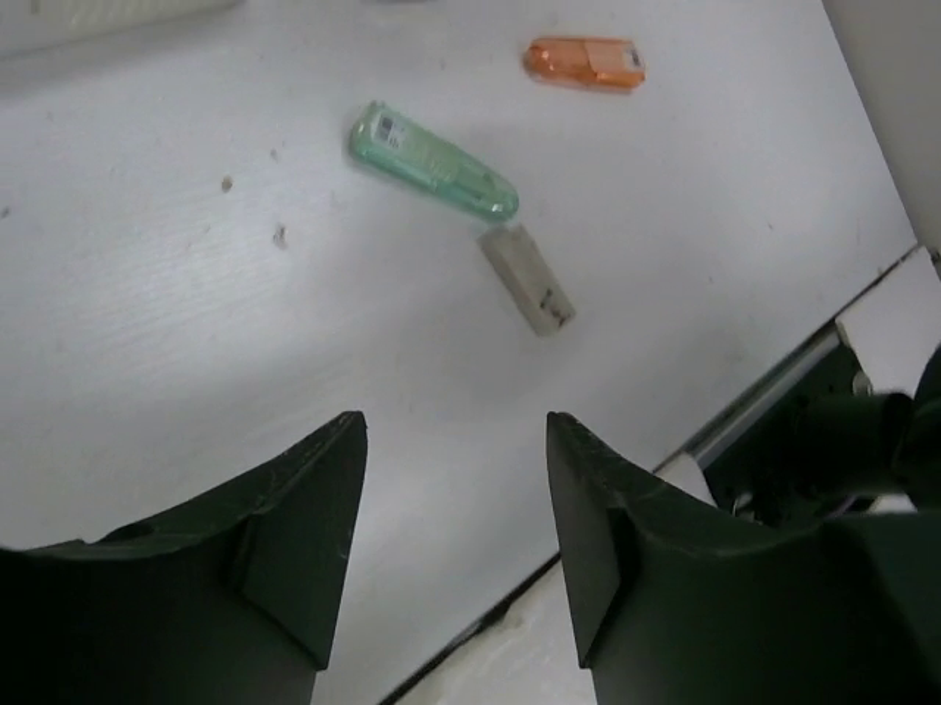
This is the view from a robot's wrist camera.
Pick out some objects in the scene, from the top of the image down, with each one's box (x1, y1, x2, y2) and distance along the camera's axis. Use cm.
orange plastic object: [523, 37, 645, 91], 32.3 cm
green plastic bottle: [350, 101, 519, 222], 24.7 cm
gray eraser: [479, 226, 575, 336], 27.7 cm

